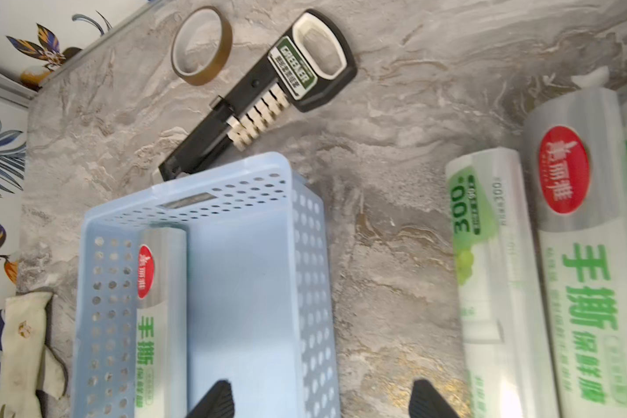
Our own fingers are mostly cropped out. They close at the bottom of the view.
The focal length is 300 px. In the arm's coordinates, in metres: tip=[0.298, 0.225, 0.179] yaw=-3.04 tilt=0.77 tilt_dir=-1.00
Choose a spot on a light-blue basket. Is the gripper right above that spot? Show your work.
Light-blue basket: pixel (247, 210)
Going straight down, the gripper lands at: (410, 338)
Gap right in the image ~ -0.167 m
Gap up in the image ~ 0.119 m
Image right, in the arm's axes = (cos(yaw), sin(yaw)) = (cos(-3.04), sin(-3.04)) = (-0.995, -0.101)
Image up, in the arm's axes = (-sin(yaw), cos(yaw)) = (0.101, -0.995)
Move = gap right * image right + gap up * image up = -0.167 * (-0.995, -0.101) + 0.119 * (0.101, -0.995) = (0.178, -0.102) m
Target = tip + move = (0.298, 0.225) + (0.178, -0.102) = (0.476, 0.123) m
Length of the move = sqrt(0.178**2 + (-0.102)**2) = 0.205 m
Lined up (within 0.02 m)? 0.205 >= 0.02, so no
